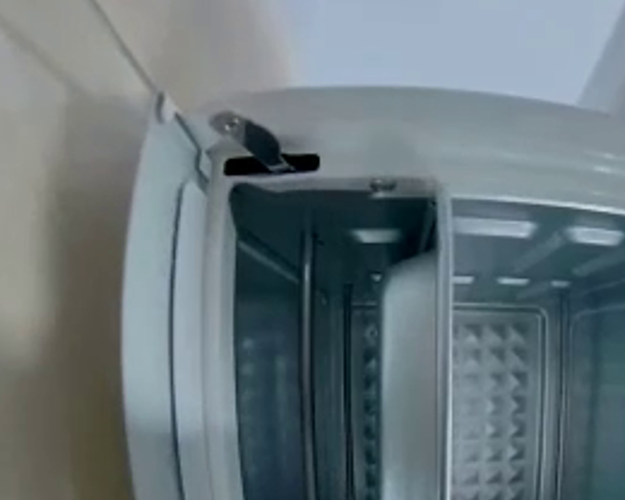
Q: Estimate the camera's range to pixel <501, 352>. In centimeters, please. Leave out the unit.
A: 25.2
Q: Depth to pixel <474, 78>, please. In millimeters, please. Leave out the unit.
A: 931
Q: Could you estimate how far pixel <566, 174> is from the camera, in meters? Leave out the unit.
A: 0.100
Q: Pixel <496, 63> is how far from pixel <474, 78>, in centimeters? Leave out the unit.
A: 7.1
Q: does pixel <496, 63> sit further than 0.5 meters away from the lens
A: Yes
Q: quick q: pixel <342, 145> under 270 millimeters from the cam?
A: Yes
